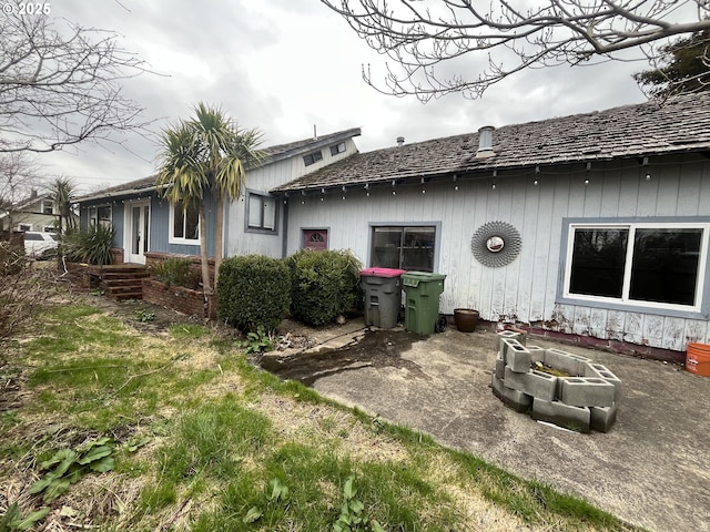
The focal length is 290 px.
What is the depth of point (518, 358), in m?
2.762
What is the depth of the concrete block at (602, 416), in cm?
251.8
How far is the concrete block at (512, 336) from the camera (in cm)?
354.9
